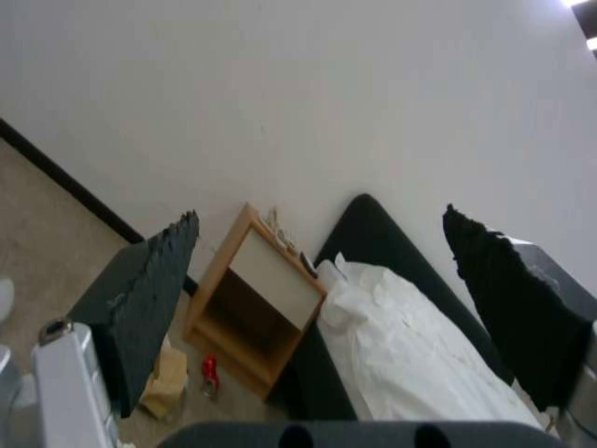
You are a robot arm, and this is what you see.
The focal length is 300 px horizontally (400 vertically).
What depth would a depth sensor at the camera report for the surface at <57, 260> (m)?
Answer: 0.94
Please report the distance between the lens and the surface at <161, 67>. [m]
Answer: 1.24
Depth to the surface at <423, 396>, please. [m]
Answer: 0.74
